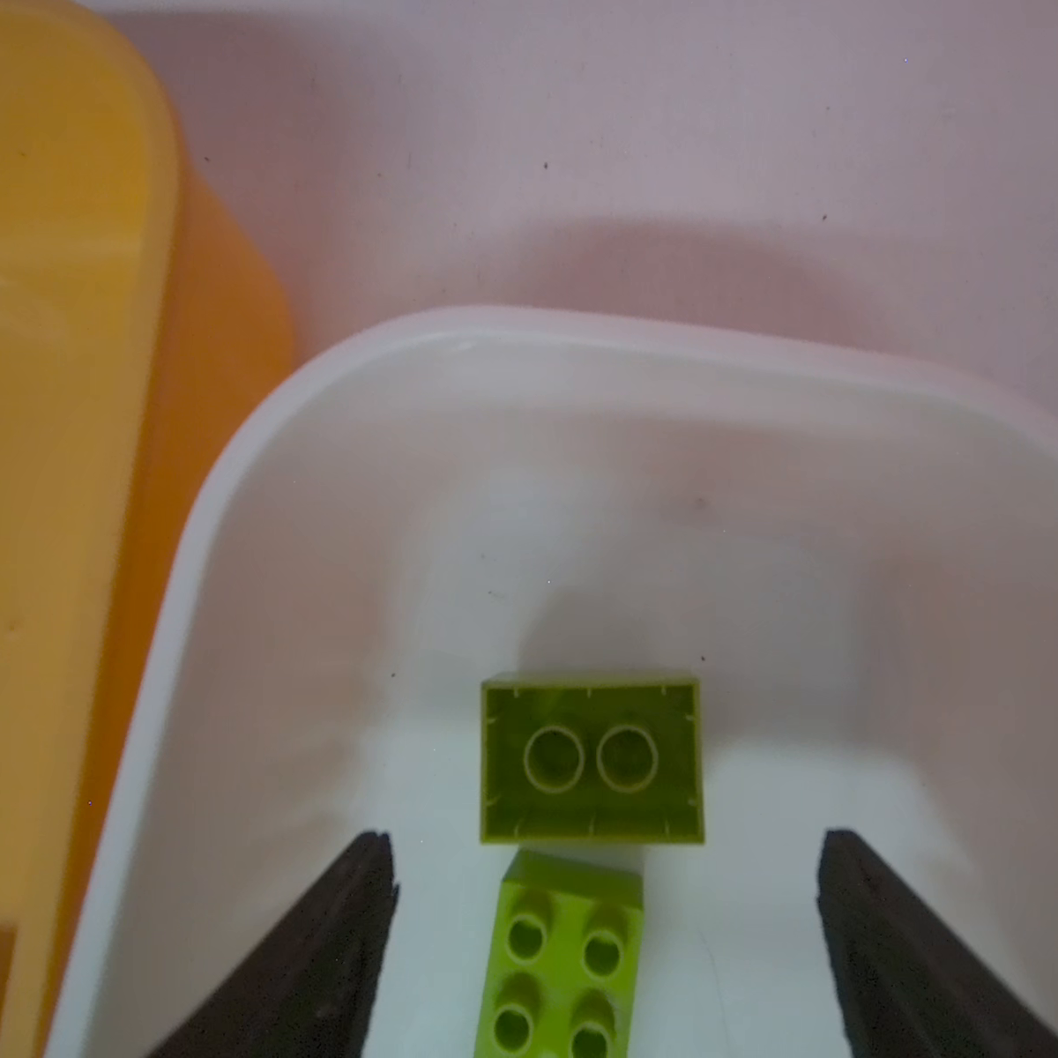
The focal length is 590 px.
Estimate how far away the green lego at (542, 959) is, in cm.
12.4
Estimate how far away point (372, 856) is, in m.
0.086
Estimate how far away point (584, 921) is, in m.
0.124
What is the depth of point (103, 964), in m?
0.090
